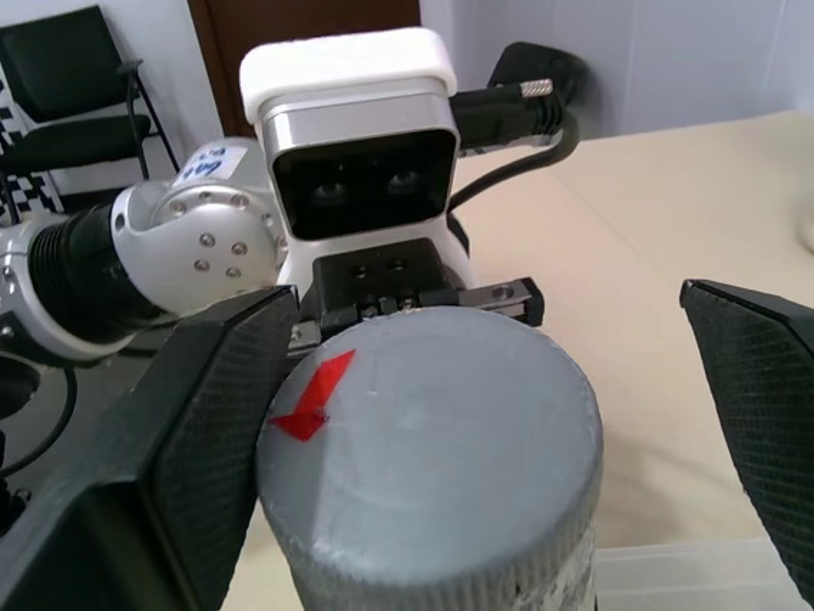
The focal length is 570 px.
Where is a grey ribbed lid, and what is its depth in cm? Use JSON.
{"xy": [444, 488], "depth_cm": 6.8}
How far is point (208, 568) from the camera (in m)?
0.063
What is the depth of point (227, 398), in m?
0.070
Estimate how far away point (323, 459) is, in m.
0.074
